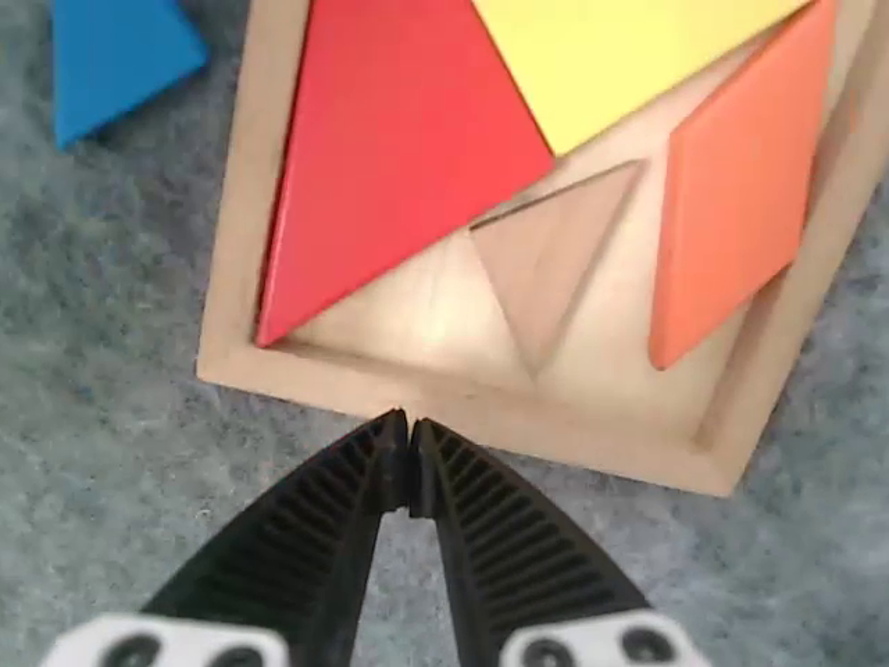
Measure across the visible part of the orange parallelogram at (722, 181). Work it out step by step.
Real size ~ 2.9 cm
Opposite edges: (667, 174), (809, 193)
Size in pixels = sqrt((809 - 667)**2 + (193 - 174)**2) = 143 px
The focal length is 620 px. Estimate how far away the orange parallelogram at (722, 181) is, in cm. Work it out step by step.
Distance from the camera = focal length * real size / size in pixels = 620 * 2.9 / 143 = 12.6 cm
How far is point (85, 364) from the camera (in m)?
0.141
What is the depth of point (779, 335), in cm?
14.1
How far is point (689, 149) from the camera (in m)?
0.125
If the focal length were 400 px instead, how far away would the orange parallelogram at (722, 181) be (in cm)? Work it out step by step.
Distance from the camera = focal length * real size / size in pixels = 400 * 2.9 / 143 = 8.1 cm
